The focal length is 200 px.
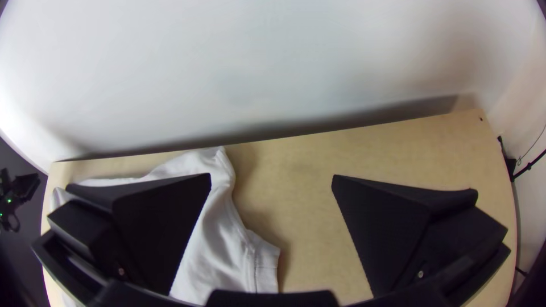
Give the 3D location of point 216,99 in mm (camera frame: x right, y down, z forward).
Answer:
(-77, -42, 260)

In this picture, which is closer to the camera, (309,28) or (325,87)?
(309,28)

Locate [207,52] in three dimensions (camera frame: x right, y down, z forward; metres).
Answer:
(-0.072, -0.087, 0.200)

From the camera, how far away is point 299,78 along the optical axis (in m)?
0.240

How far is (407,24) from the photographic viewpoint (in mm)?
168

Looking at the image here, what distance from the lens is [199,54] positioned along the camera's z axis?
20.1 centimetres

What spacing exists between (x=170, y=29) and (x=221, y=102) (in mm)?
124

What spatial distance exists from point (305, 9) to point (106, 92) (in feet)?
1.012

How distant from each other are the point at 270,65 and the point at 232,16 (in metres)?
0.076

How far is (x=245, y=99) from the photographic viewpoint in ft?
0.866

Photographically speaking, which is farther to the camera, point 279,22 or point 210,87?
point 210,87

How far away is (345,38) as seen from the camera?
19.2 cm

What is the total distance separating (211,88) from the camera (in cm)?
24.4

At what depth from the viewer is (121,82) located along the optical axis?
214mm

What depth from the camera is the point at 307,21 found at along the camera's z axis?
0.177 metres

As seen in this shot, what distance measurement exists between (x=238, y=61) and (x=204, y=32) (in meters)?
0.053

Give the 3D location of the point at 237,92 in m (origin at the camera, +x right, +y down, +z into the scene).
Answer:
(-0.046, -0.049, 0.254)

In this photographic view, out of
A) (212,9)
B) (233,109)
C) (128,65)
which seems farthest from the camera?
(233,109)

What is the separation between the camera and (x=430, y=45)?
0.609 feet

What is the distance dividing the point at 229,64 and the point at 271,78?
5.5cm

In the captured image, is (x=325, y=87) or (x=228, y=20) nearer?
(x=228, y=20)

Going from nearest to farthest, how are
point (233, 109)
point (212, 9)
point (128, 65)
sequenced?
point (212, 9), point (128, 65), point (233, 109)

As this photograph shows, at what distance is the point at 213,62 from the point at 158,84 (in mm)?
88
